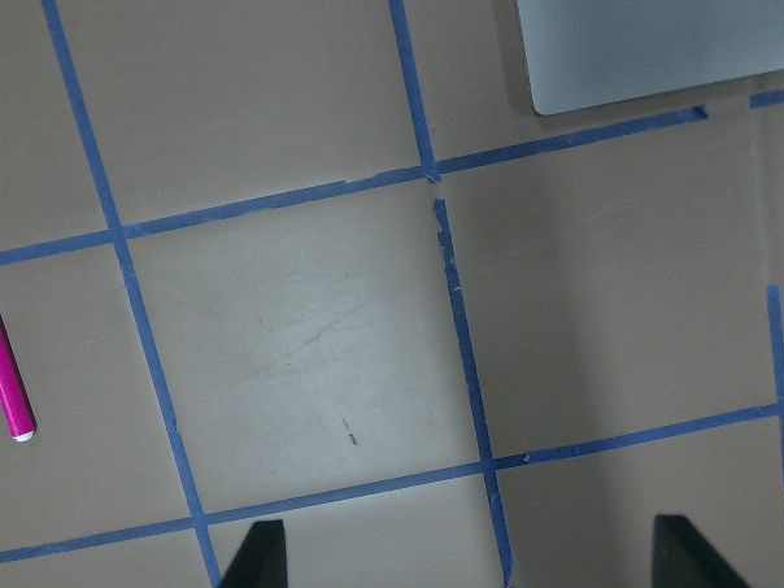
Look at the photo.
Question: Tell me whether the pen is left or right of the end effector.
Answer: Left, no doubt.

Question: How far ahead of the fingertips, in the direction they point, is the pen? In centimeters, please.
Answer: Looks like 30.1 cm.

